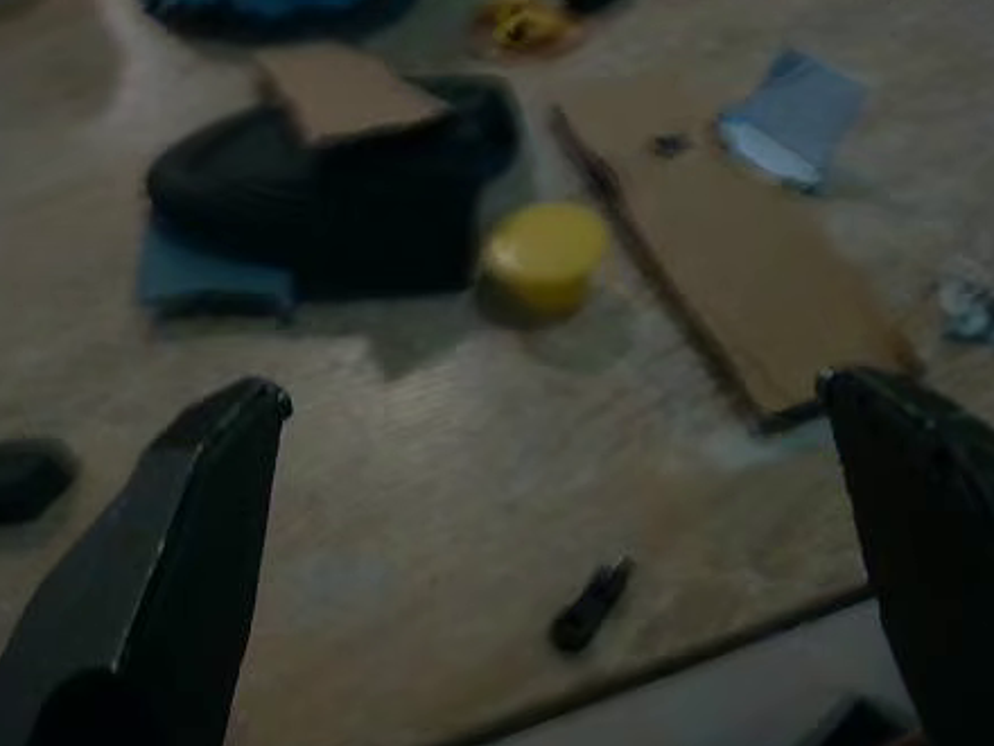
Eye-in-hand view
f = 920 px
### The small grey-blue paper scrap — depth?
0.276 metres

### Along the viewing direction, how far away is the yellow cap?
0.229 metres

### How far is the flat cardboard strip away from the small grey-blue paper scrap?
0.062 metres

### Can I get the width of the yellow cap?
0.029 metres

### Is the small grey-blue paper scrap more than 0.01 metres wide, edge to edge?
Yes

